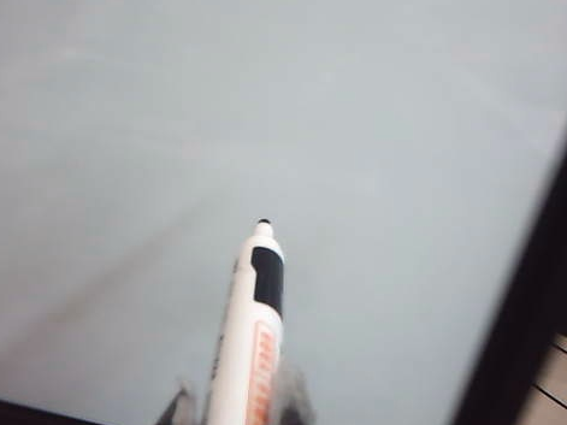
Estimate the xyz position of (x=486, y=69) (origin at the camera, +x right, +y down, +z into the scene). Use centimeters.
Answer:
(10.2, -7.2, 27.2)

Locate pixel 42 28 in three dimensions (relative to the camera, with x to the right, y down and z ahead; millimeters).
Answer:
(-132, -101, 297)

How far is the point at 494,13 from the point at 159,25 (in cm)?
17.0

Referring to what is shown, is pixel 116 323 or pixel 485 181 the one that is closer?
pixel 485 181

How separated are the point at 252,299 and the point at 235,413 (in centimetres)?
3.3

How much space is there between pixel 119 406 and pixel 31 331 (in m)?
0.079

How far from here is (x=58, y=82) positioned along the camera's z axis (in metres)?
0.307

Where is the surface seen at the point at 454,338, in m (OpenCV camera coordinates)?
(0.104, 0.076, 0.337)

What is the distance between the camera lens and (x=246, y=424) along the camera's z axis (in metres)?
0.096

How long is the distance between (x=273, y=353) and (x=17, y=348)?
328 mm

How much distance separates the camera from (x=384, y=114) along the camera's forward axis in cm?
28.8

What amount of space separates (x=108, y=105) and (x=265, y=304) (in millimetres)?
220

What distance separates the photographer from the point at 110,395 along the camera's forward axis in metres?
0.387

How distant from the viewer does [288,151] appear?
0.994 ft

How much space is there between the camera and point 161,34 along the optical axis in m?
0.289

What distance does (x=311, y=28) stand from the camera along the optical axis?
0.276 m

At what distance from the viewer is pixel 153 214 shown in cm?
33.0

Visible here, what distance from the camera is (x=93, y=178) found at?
326mm

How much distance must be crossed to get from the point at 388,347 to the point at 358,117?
147mm
